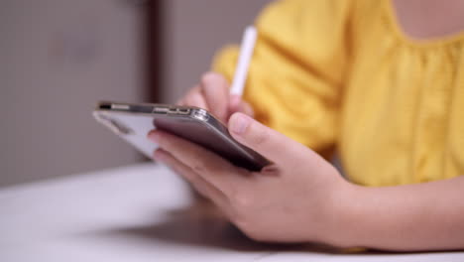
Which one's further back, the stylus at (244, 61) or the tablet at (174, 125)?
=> stylus
